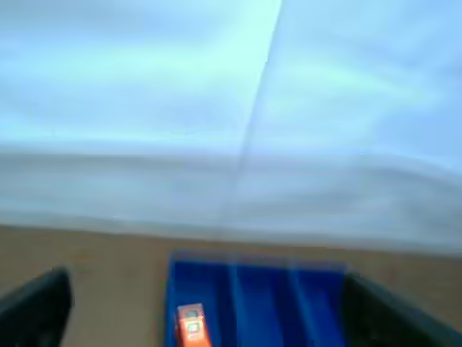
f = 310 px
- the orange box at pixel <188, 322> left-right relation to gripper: left
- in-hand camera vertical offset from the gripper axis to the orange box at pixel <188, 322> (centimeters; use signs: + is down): 30
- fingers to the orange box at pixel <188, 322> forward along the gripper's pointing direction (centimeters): 22
